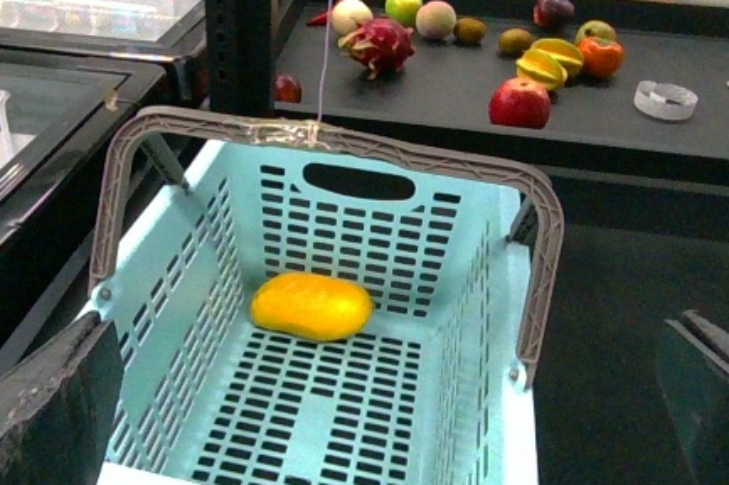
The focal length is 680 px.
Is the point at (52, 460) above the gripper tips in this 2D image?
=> No.
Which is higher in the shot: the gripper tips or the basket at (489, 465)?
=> The gripper tips are higher in the shot.
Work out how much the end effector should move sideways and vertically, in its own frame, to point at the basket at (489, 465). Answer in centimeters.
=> Move 8.4 cm right and 24.4 cm down.
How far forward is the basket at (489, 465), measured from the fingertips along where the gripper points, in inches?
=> Roughly 6.7 in ahead of the tips.
